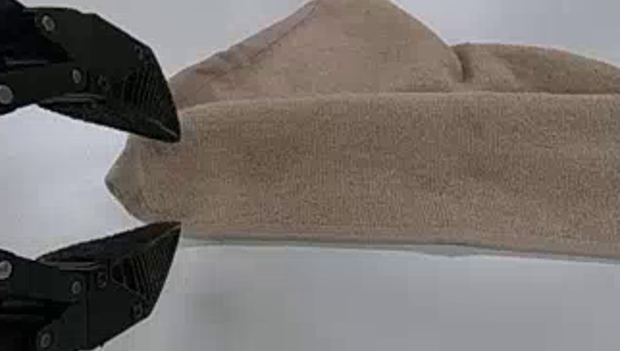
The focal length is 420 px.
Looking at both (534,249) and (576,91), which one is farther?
(576,91)

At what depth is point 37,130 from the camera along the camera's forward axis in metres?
0.288

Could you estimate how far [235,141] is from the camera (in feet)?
0.833

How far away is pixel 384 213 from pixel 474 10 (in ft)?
0.915

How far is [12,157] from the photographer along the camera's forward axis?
271mm

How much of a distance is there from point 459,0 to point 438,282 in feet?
1.063

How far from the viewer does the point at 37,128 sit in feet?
0.949

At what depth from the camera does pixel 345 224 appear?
0.764 ft

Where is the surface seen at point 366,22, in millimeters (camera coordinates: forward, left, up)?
(354, -48, 130)

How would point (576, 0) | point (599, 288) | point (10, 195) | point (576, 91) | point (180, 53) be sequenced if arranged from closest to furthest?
point (599, 288), point (10, 195), point (576, 91), point (180, 53), point (576, 0)

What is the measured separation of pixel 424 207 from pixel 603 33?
0.297 m

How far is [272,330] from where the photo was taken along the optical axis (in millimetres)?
199

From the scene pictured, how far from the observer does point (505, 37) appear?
14.79 inches

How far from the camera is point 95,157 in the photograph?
0.271m

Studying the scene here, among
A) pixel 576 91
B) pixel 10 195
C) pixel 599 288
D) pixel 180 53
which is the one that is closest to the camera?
pixel 599 288

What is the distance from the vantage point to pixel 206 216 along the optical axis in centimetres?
23.5

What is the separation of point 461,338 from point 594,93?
0.213 meters

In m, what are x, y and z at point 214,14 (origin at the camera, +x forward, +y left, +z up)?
(0.396, 0.089, 0.151)

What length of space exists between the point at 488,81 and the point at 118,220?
255 mm

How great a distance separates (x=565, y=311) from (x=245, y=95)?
238mm

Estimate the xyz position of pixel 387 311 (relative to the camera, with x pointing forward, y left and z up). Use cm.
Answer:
(20.5, -3.9, -6.8)

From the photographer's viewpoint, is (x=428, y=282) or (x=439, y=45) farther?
(x=439, y=45)

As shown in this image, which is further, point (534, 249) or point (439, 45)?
point (439, 45)
